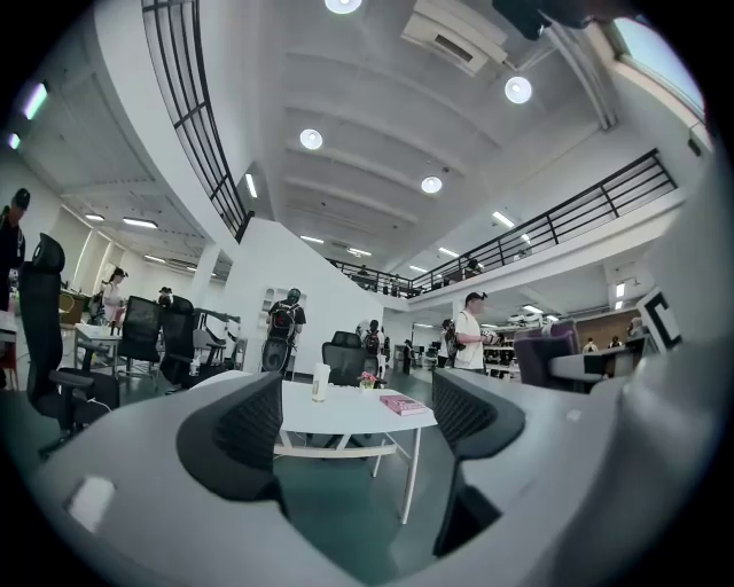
So how far is the container at pixel (x=319, y=382) from the spot at (x=248, y=315)?
(A) 6.27 m
(B) 1.91 m
(C) 11.36 m
(D) 3.46 m
(D)
farther from camera: the container at pixel (x=319, y=382) or the spot at (x=288, y=339)?
(A) the spot at (x=288, y=339)
(B) the container at pixel (x=319, y=382)
(A)
Measure the straight-line distance from the spot at (x=322, y=274) to the spot at (x=340, y=249).
(A) 5.59 m
(B) 3.22 m
(A)
What distance separates the spot at (x=337, y=321) from the camera?
(A) 4.10 m
(B) 8.58 m
(A)
How far are the spot at (x=288, y=339) and the spot at (x=248, y=194) from each other?
(A) 6.46 m
(B) 2.70 m
(C) 4.18 m
(D) 9.98 m
(A)
